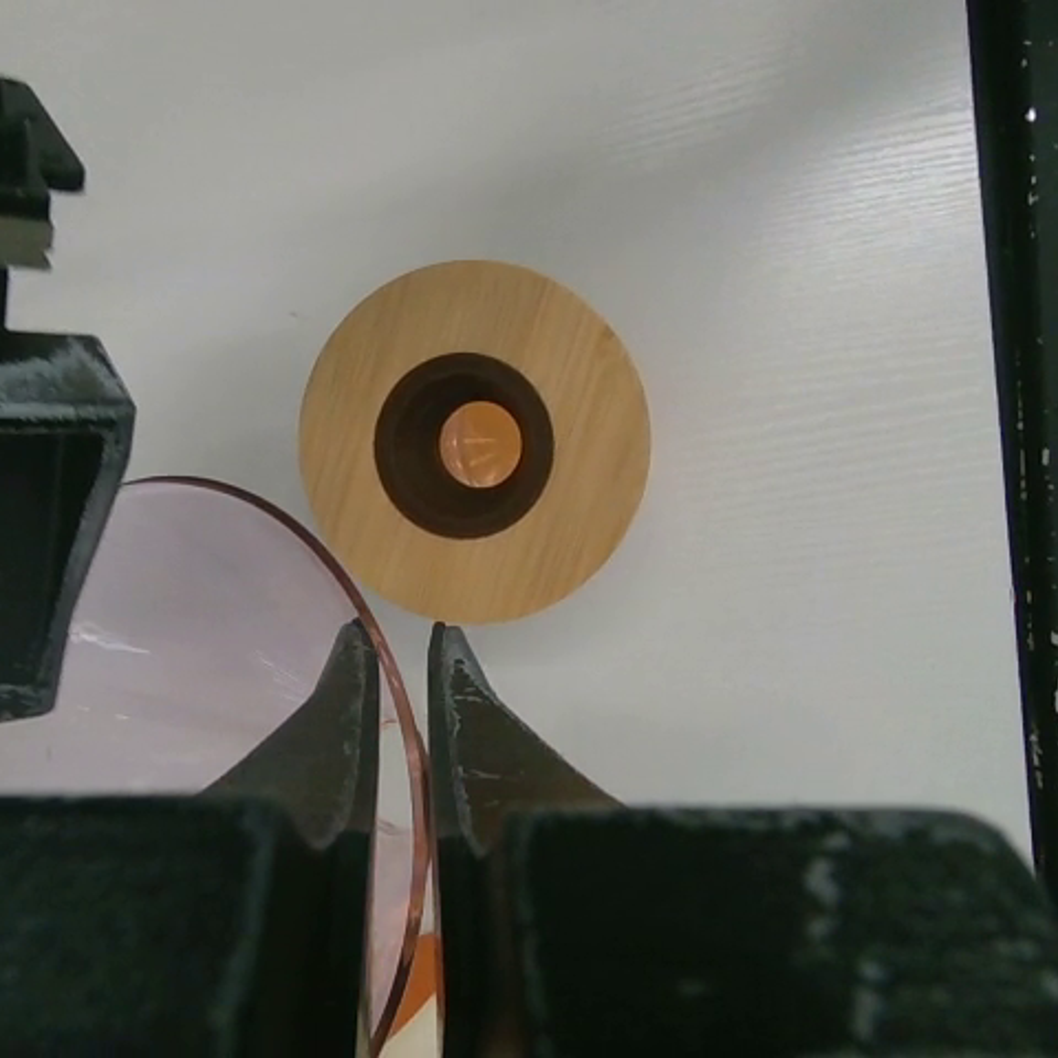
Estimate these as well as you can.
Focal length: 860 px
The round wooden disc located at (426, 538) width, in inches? ~4.7 inches.
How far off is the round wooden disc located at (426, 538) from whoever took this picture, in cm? ~29.3 centimeters.
